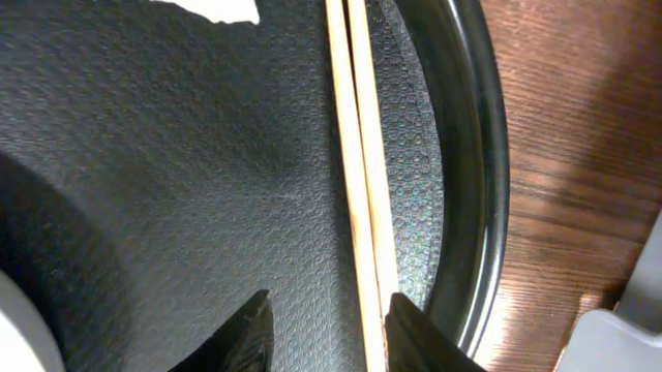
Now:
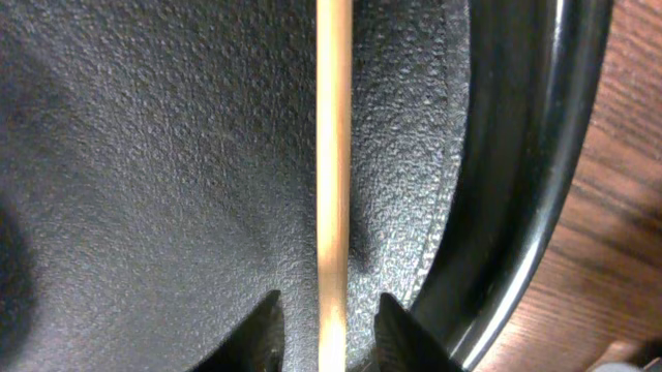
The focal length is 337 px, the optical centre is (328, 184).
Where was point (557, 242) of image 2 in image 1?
[511, 227]
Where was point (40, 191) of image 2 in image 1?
[151, 271]
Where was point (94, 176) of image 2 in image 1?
[189, 251]
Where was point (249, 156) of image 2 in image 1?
[294, 214]
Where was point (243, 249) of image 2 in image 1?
[298, 283]
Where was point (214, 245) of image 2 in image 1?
[277, 284]
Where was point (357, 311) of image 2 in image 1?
hidden
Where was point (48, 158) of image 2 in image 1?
[157, 245]
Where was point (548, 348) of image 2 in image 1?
[538, 313]
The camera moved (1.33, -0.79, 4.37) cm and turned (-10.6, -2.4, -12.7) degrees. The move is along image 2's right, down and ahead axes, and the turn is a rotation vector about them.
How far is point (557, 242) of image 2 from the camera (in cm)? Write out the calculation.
Same point in image 1: (511, 227)
Lens distortion: small
Corrected for the turn = (511, 227) rotated by (10.6, 2.4, 12.7) degrees = (519, 206)
Disparity in x = 519 − 557 = -38 px
Pixels from centre = 519 − 328 = 191 px
Depth = (focal length × move right − pixels from centre × move ahead) / disparity = (337 × 1.33 − 191 × 4.37) / (-38) = (448.21 − 834.67) / (-38) = -386.46 / (-38) = 10.2 cm
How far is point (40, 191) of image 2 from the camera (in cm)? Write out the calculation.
Same point in image 1: (151, 271)
Lens distortion: small
Corrected for the turn = (151, 271) rotated by (10.6, 2.4, 12.7) degrees = (164, 169)
Disparity in x = 164 − 40 = 124 px
Pixels from centre = 164 − 328 = -164 px
Depth = (focal length × move right − pixels from centre × move ahead) / disparity = (337 × 1.33 − (-164) × 4.37) / 124 = (448.21 − (-716.68)) / 124 = 1164.89 / 124 = 9.4 cm
